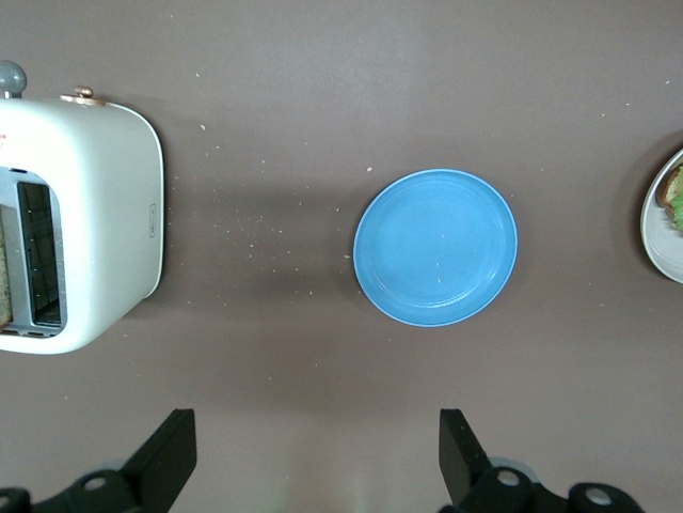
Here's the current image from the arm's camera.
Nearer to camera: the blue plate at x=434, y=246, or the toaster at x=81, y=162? toaster
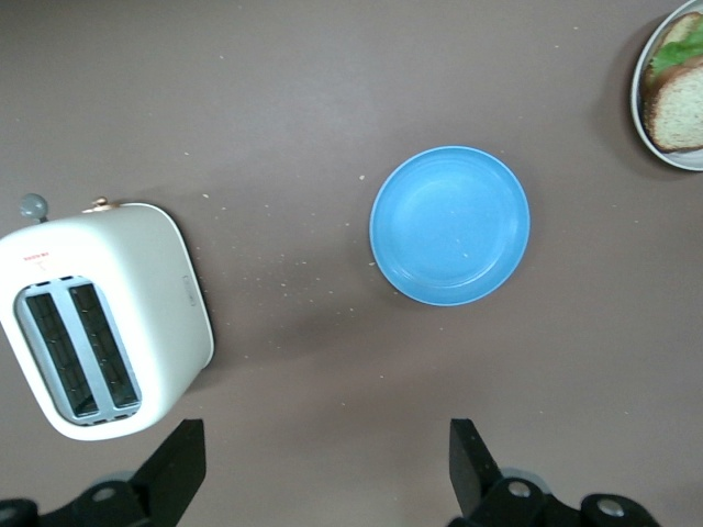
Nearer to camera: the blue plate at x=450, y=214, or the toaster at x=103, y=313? toaster
